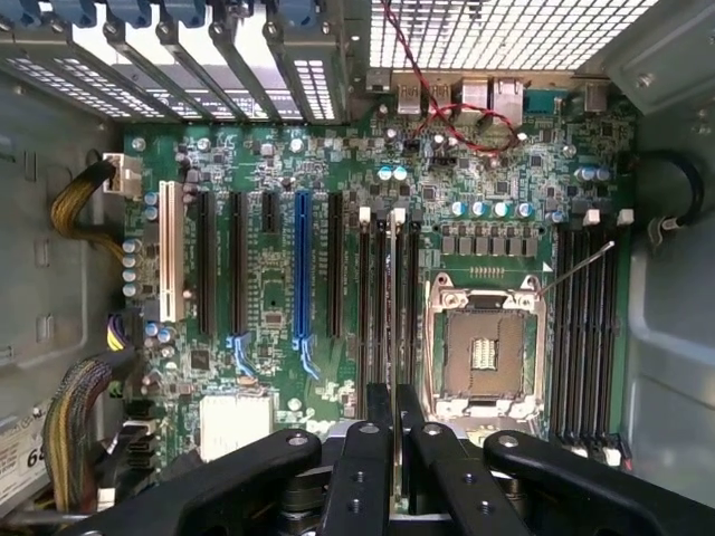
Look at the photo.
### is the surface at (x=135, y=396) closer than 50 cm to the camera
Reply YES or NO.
YES

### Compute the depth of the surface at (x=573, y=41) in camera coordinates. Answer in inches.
around 7.9 in

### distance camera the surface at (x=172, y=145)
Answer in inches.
around 10.9 in

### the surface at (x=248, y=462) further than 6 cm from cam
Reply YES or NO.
YES

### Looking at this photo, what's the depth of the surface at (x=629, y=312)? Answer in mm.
around 278 mm

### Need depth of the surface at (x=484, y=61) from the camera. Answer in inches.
around 8.9 in

